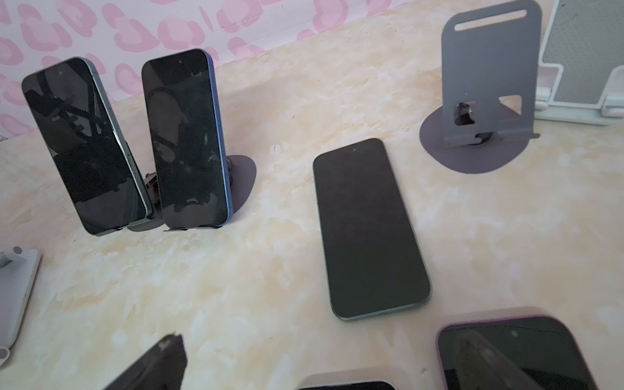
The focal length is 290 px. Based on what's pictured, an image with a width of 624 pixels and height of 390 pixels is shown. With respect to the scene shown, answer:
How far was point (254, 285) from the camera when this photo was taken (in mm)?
239

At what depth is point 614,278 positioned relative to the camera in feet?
0.550

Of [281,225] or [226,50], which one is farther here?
[226,50]

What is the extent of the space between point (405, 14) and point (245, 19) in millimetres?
246

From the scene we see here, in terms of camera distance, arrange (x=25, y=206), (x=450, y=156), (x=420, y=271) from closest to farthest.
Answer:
1. (x=420, y=271)
2. (x=450, y=156)
3. (x=25, y=206)

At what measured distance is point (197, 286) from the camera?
256mm

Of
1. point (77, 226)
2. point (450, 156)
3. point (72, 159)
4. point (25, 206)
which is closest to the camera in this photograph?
point (450, 156)

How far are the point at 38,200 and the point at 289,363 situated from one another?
1.473 feet

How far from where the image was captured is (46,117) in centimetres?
26.5

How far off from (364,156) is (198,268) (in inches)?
7.15

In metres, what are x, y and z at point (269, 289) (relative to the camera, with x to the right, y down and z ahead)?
(-0.034, 0.071, 0.234)

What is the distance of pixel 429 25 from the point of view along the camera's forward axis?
36.0 centimetres

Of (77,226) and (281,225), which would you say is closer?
(281,225)

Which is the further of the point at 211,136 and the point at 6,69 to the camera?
the point at 6,69

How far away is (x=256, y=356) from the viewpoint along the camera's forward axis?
20.9 centimetres

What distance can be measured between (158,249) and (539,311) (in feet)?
1.047

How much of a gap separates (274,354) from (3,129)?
78.8 centimetres

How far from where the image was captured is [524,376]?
0.231 feet

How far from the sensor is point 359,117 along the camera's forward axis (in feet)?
1.013

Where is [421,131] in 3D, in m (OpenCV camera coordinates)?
(0.105, -0.057, 0.271)

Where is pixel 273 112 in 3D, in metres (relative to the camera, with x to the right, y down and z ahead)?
(-0.049, -0.097, 0.359)

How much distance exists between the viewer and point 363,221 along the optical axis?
230 millimetres

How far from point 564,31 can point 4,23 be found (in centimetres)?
73.1
